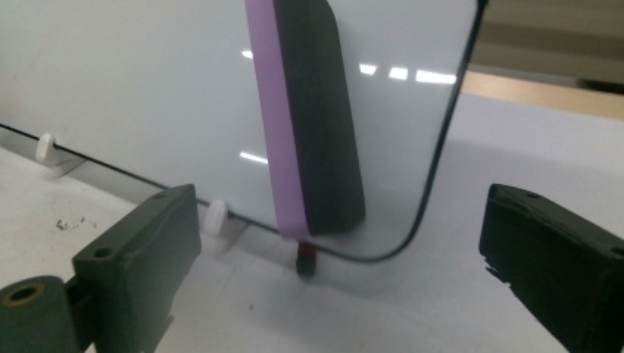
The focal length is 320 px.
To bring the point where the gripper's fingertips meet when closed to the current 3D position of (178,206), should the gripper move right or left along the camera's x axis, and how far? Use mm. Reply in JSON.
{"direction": "left", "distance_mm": 43}

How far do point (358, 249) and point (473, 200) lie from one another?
0.113 m

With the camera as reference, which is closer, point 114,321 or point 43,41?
point 114,321

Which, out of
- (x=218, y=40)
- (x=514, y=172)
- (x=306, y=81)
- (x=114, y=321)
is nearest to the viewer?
(x=114, y=321)

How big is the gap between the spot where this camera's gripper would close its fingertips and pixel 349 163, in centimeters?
4.6

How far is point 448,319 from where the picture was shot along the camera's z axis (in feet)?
0.550

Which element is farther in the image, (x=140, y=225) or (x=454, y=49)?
(x=454, y=49)

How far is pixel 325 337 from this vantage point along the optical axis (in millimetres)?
163

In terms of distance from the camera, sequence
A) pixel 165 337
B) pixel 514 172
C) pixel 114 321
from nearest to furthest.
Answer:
pixel 114 321 < pixel 165 337 < pixel 514 172

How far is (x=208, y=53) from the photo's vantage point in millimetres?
194

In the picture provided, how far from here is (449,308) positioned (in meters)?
0.172

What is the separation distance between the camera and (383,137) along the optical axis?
160mm

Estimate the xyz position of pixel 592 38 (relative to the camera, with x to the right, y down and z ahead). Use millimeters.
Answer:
(993, -487, 1119)

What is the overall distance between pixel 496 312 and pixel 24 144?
39.7cm

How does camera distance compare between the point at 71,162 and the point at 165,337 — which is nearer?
the point at 165,337

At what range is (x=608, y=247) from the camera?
2.44 inches

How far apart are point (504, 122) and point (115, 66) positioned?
0.325 meters

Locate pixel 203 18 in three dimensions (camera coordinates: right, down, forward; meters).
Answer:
(-0.066, -0.098, 0.195)

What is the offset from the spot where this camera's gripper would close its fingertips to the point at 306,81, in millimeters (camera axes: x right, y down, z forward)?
(-11, -49, 24)

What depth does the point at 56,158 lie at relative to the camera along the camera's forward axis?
0.820 feet

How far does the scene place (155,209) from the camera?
7.8 centimetres

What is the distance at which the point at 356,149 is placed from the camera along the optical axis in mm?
164

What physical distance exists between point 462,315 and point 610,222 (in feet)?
0.433

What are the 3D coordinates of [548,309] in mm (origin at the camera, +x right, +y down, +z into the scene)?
(55, 31, 73)

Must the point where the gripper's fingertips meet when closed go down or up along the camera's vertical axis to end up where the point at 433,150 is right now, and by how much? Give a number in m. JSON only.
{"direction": "up", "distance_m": 0.021}

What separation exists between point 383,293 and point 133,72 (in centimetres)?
21.5

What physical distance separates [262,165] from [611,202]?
9.58 inches
